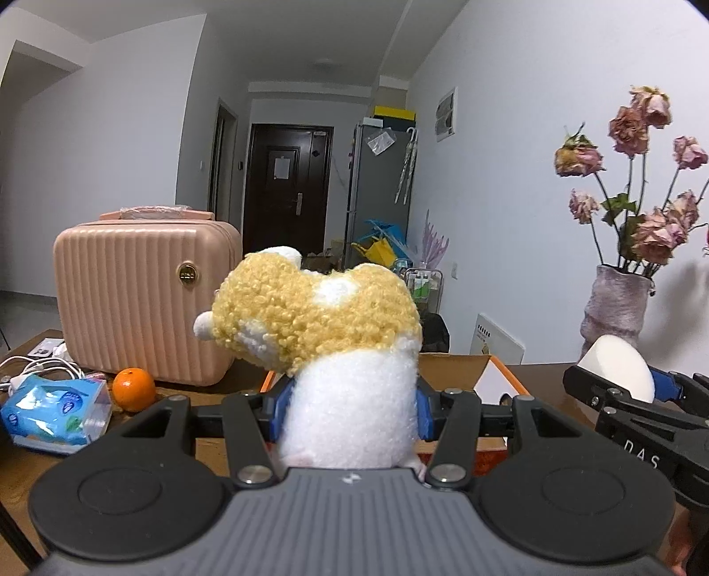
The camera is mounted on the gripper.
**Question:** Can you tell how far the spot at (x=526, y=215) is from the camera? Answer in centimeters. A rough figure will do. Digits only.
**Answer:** 117

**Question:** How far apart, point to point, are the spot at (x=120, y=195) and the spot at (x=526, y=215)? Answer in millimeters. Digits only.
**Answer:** 2900

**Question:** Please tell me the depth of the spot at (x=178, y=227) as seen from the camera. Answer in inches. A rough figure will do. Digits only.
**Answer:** 15

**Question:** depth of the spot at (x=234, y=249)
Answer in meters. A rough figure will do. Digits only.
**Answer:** 0.46

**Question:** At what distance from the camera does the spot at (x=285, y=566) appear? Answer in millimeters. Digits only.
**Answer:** 36

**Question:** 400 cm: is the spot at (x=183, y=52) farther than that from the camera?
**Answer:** no

